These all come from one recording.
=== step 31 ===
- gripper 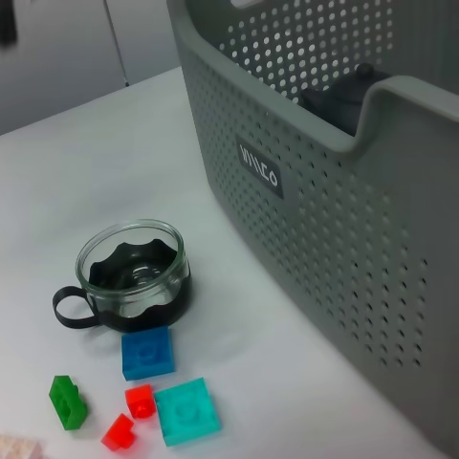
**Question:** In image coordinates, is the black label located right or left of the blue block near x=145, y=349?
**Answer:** right

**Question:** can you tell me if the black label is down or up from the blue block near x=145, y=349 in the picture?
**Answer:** up

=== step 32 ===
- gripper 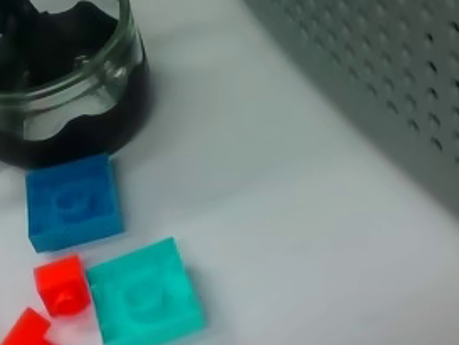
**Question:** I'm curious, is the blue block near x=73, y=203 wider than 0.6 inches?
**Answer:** Yes

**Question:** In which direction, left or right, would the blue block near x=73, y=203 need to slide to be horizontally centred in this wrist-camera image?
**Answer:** right

